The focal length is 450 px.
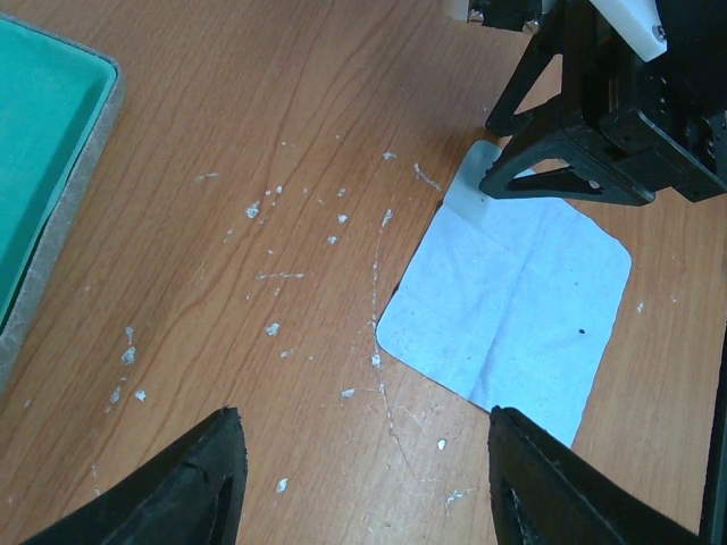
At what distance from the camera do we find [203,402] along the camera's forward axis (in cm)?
18.6

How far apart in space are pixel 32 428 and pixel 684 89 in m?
0.269

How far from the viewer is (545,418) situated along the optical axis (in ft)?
0.799

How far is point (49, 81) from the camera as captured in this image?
0.605ft

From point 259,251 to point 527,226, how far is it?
156 millimetres

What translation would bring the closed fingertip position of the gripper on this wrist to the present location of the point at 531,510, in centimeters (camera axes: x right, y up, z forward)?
(2.7, -0.4, -2.2)

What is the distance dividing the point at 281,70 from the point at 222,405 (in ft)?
0.537

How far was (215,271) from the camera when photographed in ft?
0.646

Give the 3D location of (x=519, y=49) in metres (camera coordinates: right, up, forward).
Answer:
(0.103, 0.144, 0.283)

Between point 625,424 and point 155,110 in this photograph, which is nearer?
point 155,110

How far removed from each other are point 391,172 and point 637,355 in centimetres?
19.2

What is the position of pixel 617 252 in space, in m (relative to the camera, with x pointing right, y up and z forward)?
(0.165, 0.014, 0.283)

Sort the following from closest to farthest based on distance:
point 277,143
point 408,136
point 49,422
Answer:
point 49,422 < point 277,143 < point 408,136

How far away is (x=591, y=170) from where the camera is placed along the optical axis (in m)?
0.182

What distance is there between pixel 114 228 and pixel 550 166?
0.802 feet

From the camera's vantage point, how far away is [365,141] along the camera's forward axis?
0.766 ft

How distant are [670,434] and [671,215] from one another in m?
0.147

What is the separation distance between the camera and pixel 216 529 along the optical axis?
0.080 metres

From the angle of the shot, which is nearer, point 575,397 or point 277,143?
point 277,143

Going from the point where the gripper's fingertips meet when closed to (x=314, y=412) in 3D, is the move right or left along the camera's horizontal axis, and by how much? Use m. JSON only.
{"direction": "left", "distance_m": 0.022}

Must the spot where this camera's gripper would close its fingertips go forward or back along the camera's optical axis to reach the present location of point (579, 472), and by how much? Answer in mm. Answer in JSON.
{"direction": "back", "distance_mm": 31}

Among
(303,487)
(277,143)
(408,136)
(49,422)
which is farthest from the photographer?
(408,136)

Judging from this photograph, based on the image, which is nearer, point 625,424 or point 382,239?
point 382,239

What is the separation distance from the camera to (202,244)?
0.197 meters

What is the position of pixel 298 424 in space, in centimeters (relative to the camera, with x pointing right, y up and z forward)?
(-2.7, -6.7, 19.8)

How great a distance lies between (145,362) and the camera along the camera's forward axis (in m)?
0.181

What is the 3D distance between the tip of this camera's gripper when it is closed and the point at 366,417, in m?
0.119
